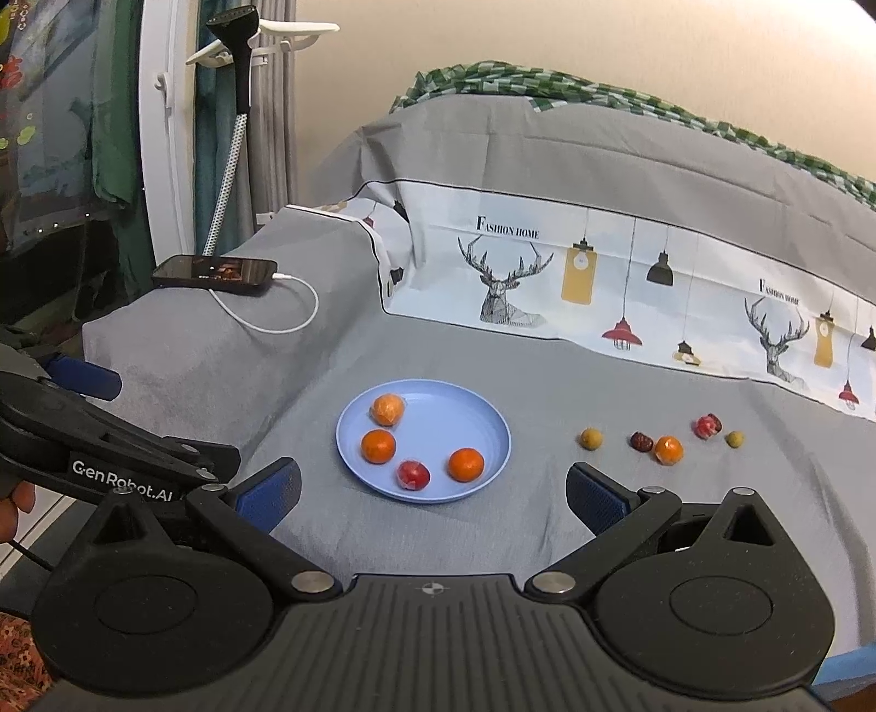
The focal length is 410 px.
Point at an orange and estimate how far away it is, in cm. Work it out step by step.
Pixel: (378, 443)
Opposite edges: (361, 446), (396, 446)
Size in the image = 396 - 361 = 35 px
True size ≈ 3.8 cm
Depth = focal length * true size / size in the image = 410 * 3.8 / 35 = 44.5 cm
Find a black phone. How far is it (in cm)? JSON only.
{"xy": [238, 275], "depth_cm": 45.2}
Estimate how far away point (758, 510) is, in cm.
6.7
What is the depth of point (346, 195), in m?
0.89
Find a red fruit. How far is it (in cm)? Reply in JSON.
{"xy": [411, 473], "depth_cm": 40.9}
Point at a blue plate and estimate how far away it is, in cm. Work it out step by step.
Pixel: (445, 419)
Opposite edges: (336, 441), (510, 441)
Size in the image = 510 - 336 = 174 px
True size ≈ 19.9 cm
Depth = focal length * true size / size in the image = 410 * 19.9 / 174 = 46.9 cm
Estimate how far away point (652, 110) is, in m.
0.67
